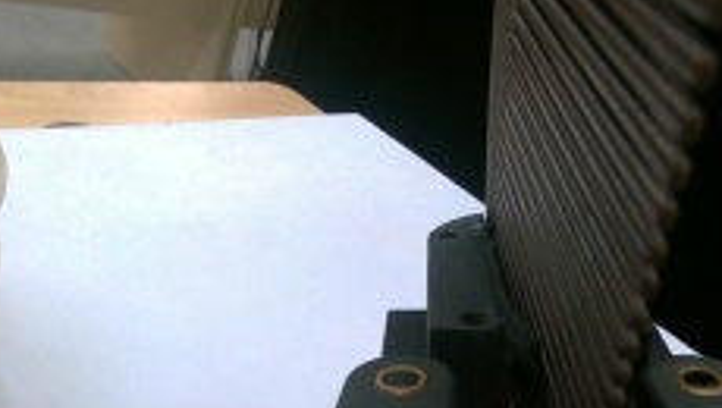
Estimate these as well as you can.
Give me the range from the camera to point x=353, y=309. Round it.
0.38 meters.
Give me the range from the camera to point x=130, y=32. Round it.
2.10 meters.
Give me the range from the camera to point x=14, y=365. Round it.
0.28 meters.
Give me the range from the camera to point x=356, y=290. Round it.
0.40 meters.
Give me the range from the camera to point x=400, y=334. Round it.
0.09 meters.
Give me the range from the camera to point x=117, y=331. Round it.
0.31 meters.
